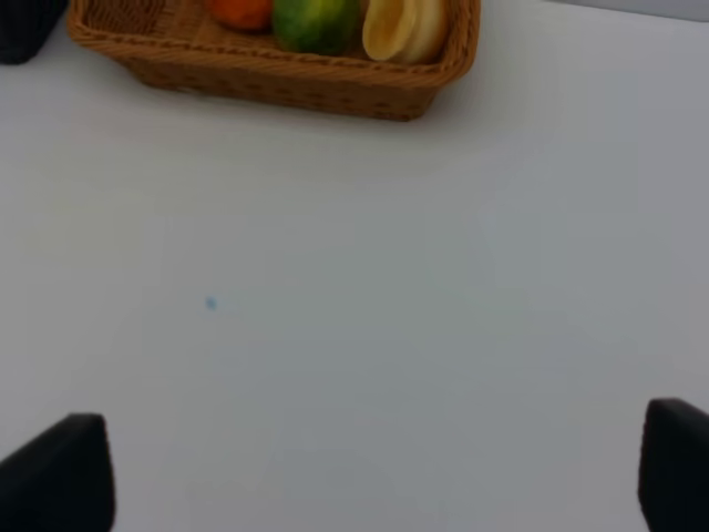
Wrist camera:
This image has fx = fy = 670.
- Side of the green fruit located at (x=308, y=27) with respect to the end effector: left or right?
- Left
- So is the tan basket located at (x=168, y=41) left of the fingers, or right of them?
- Left
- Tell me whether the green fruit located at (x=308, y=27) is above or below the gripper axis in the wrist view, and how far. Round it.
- Up 2 in
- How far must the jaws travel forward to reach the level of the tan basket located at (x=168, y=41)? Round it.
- About 15 in
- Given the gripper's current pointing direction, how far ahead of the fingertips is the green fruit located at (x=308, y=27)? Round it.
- About 17 in
